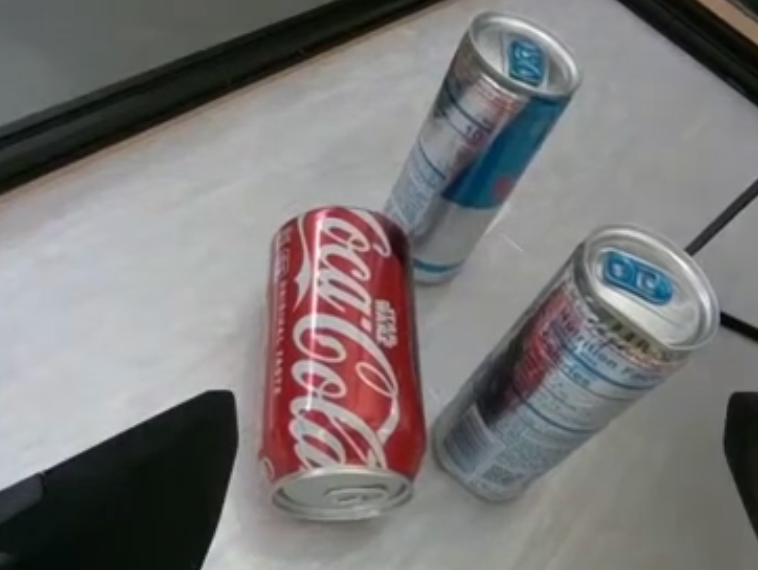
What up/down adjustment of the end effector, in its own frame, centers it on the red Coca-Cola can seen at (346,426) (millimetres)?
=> Shift 66 millimetres down.
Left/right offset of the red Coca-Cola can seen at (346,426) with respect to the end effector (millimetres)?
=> 34 millimetres left, more or less.
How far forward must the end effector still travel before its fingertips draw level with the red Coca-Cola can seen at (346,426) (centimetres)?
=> Roughly 11.0 centimetres ahead of the tips.
